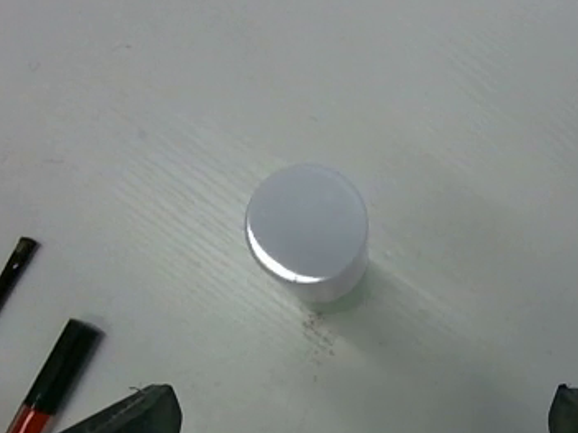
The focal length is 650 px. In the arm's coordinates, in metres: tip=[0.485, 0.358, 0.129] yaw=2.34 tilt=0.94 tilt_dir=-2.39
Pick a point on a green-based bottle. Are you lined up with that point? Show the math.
Green-based bottle: at (307, 234)
Where the gripper would land, going straight down: (356, 382)
Offset right in the image ≈ -0.013 m
Offset up in the image ≈ 0.039 m
Image right, in the arm's axes = (cos(yaw), sin(yaw)) = (cos(2.34), sin(2.34)) = (-0.696, 0.718)
Image up, in the arm's axes = (-sin(yaw), cos(yaw)) = (-0.718, -0.696)
Move = offset right × image right + offset up × image up = -0.013 × (-0.696, 0.718) + 0.039 × (-0.718, -0.696) = (-0.019, -0.036) m
New position = tip + move = (0.485, 0.358) + (-0.019, -0.036) = (0.466, 0.322) m
Length of the move = √((-0.019)² + (-0.036)²) = 0.041 m
Lined up (within 0.02 m)? 0.041 ≥ 0.02, so no
